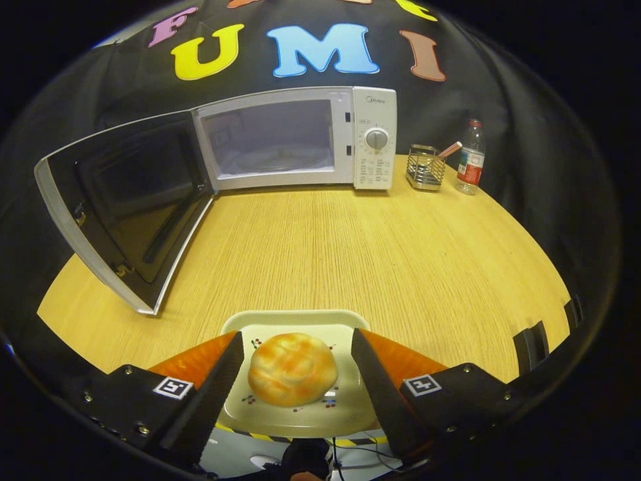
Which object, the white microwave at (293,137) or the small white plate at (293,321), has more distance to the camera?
the white microwave
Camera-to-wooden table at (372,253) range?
27.8 centimetres
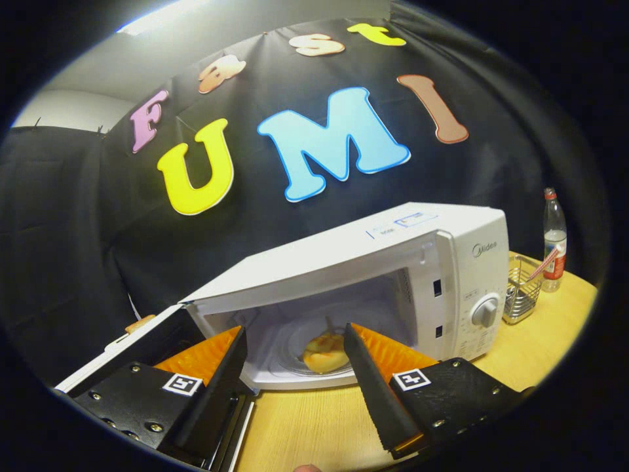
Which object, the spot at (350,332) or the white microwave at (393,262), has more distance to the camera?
the white microwave at (393,262)
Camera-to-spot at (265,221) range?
56.9 centimetres
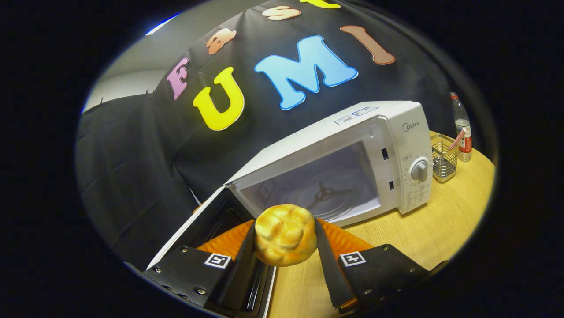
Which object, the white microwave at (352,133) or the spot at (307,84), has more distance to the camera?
the spot at (307,84)
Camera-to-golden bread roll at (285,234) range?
10.5 centimetres
